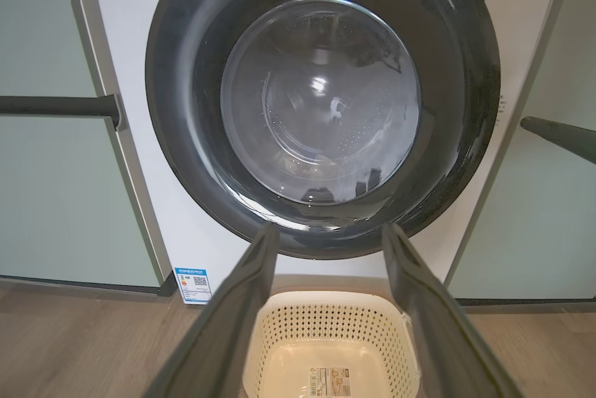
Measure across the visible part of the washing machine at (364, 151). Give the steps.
Actual size ≈ 57.7 cm
Opposite edges: (136, 151), (496, 151)
Size in pixels = 496 − 136 = 360 px
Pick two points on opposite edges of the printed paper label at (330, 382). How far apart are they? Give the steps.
Actual size ≈ 7.4 cm
Opposite edges: (309, 382), (349, 382)
Size in pixels = 349 − 309 = 40 px
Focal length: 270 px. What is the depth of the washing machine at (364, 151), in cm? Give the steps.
Distance = focal length × actual size ÷ size in pixels = 270 × 57.7 ÷ 360 = 43.3 cm
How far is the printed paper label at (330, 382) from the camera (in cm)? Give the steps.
Distance = focal length × actual size ÷ size in pixels = 270 × 7.4 ÷ 40 = 50.0 cm
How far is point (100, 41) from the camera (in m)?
0.35
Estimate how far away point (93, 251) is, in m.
0.52
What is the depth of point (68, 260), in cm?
53.6
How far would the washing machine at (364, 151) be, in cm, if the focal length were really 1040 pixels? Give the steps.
Distance = focal length × actual size ÷ size in pixels = 1040 × 57.7 ÷ 360 = 166.7 cm
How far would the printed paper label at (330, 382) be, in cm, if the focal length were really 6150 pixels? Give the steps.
Distance = focal length × actual size ÷ size in pixels = 6150 × 7.4 ÷ 40 = 1137.8 cm
